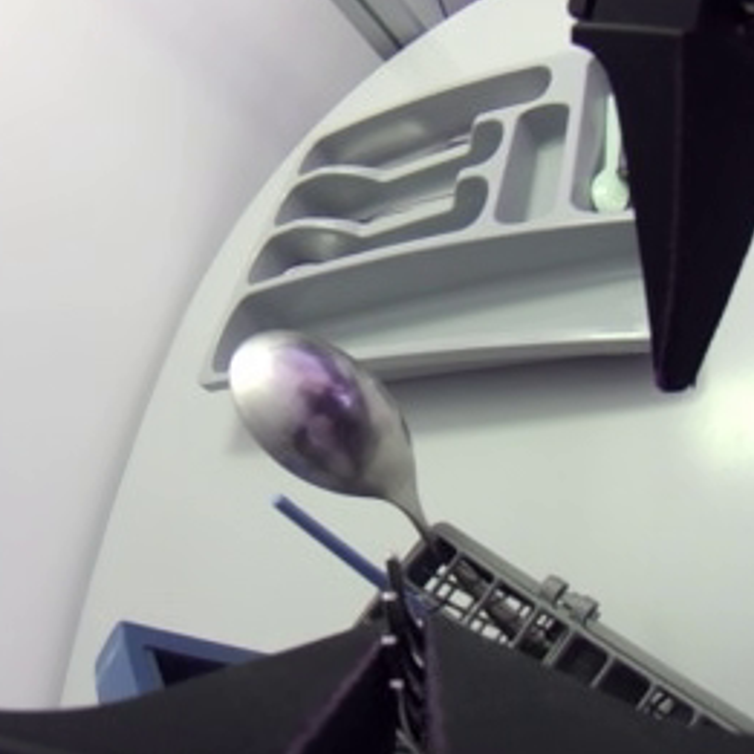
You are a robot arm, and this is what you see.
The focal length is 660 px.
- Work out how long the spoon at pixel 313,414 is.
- 69 millimeters
